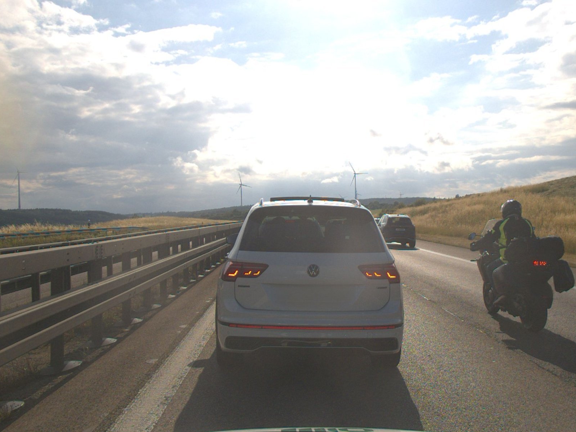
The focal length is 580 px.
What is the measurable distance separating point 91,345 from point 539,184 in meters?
78.8

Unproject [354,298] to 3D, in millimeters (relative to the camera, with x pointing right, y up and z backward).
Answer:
(576, -687, -5070)

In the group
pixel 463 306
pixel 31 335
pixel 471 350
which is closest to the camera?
pixel 31 335

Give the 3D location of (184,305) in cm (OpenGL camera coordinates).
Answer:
(-177, -147, -1001)

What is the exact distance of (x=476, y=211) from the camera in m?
58.8

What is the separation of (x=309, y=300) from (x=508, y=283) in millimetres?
3896

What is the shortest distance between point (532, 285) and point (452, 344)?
50.7 inches

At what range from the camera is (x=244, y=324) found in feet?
16.6

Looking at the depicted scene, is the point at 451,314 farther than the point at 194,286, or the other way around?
the point at 194,286

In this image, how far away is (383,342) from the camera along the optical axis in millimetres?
5010

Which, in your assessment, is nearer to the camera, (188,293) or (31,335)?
(31,335)

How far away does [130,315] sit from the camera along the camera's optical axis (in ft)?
29.2

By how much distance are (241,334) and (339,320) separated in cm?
93

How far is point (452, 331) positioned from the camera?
7697 millimetres

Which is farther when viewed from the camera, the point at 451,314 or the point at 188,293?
the point at 188,293

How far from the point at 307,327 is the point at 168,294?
7119 millimetres

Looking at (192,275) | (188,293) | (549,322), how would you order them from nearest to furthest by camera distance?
(549,322)
(188,293)
(192,275)

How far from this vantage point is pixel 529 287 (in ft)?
23.6

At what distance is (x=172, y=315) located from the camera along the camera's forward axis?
894 centimetres

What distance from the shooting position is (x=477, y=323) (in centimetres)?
824

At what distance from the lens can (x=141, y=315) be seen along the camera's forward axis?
387 inches

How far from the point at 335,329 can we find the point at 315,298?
0.31 m

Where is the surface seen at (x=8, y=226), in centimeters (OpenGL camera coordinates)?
(-1685, -58, -3531)
